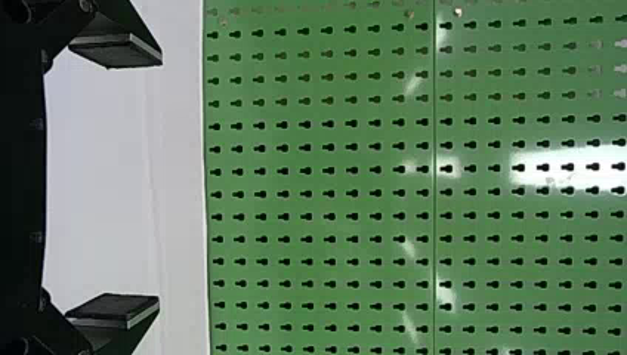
[INFO] Distance (the spot at (601, 188), the spot at (479, 114)) (meters): 0.29
[INFO] the spot at (271, 215) z-depth (meters): 0.70
[INFO] Euclidean distance the spot at (611, 201) to the spot at (394, 187) (meters): 0.45
[INFO] 3D distance between the spot at (271, 215) and the spot at (552, 337) (meters): 0.65
[INFO] camera-to-spot at (611, 201) distance (meters): 0.66
[INFO] distance camera to the spot at (502, 55) (meters): 0.66
[INFO] camera-to-spot at (479, 114) distance (meters): 0.67
